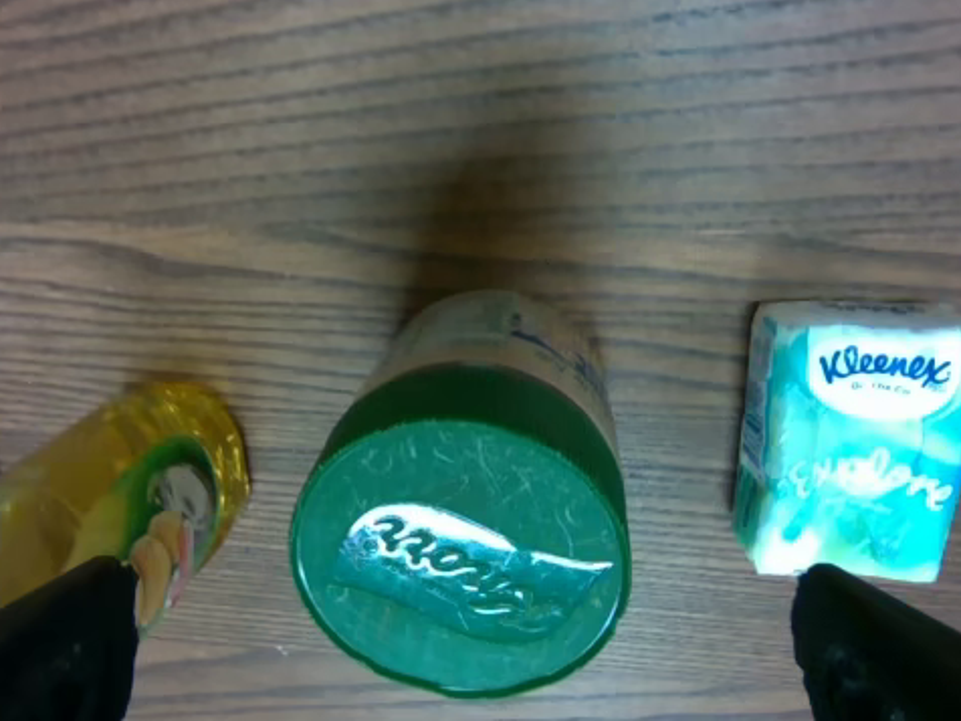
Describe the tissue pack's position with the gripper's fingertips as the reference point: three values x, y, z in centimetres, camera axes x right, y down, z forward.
[9.5, -3.1, 6.6]

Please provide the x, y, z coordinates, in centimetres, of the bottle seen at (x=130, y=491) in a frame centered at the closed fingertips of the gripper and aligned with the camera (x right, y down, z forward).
[-8.9, 0.0, 7.1]

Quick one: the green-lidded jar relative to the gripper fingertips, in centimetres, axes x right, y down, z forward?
[-0.3, -0.3, 1.7]

